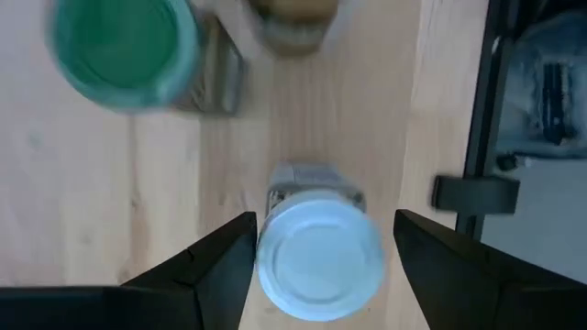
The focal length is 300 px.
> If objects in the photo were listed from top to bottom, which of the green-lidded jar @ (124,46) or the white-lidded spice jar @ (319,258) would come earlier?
The green-lidded jar.
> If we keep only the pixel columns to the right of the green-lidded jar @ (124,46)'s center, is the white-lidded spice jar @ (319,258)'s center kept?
Yes.
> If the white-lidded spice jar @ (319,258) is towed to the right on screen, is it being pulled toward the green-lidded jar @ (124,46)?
No.
